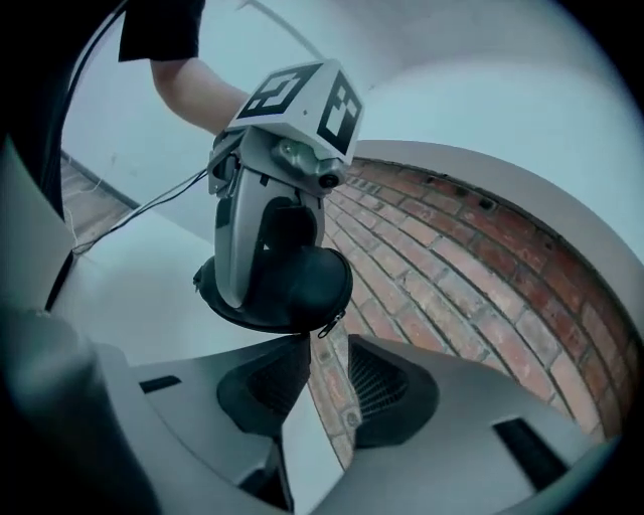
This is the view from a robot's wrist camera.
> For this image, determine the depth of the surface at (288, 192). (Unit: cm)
I'd say 12.4 cm.
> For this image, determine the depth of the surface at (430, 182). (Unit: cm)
I'd say 40.4 cm.
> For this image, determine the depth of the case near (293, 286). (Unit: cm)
I'd say 10.6 cm.
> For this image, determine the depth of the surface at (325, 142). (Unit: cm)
I'd say 10.5 cm.
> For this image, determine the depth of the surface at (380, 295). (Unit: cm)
I'd say 36.8 cm.
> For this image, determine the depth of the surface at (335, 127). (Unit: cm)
I'd say 10.4 cm.
